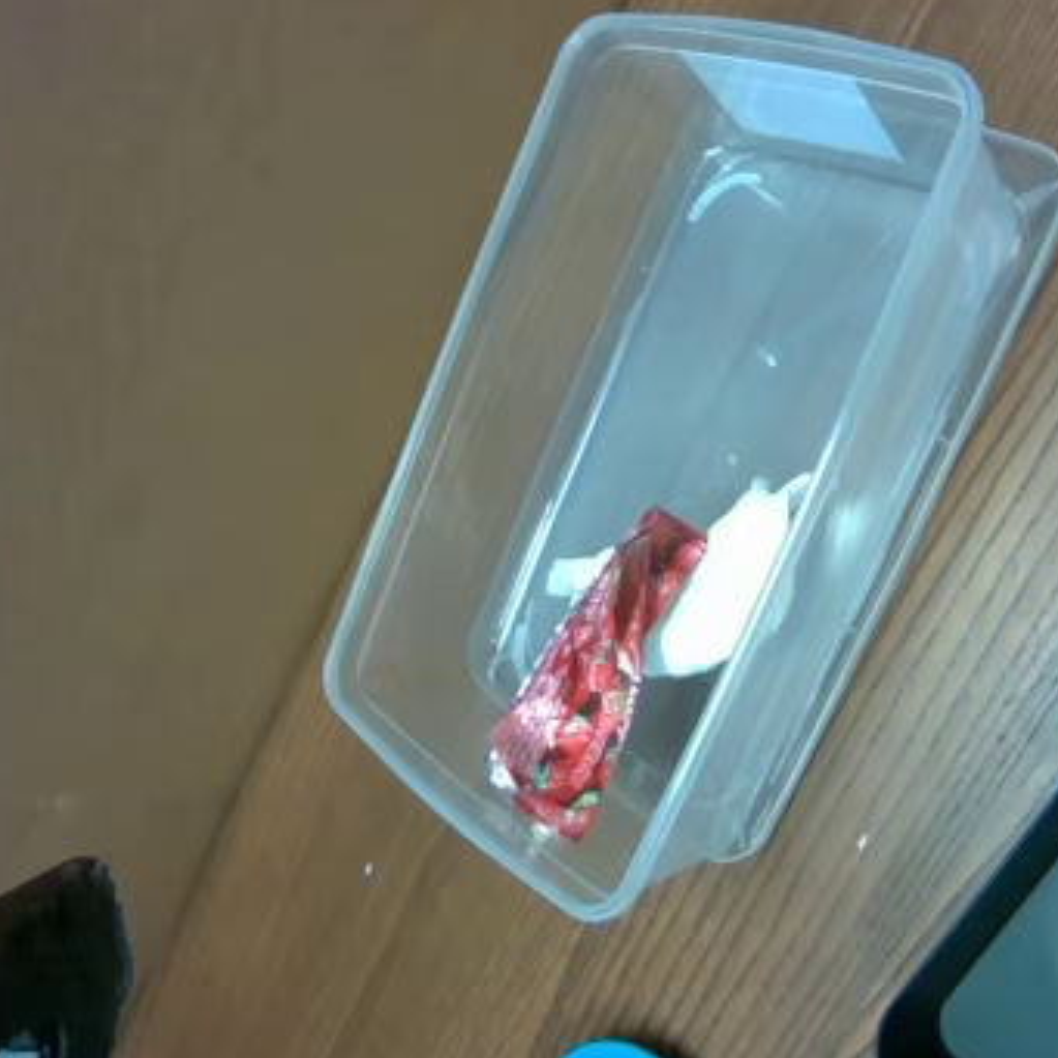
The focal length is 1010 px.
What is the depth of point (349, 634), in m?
0.45
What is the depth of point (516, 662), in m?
0.52
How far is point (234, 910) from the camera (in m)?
0.64
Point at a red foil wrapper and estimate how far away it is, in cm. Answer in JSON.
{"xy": [556, 736], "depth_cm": 40.9}
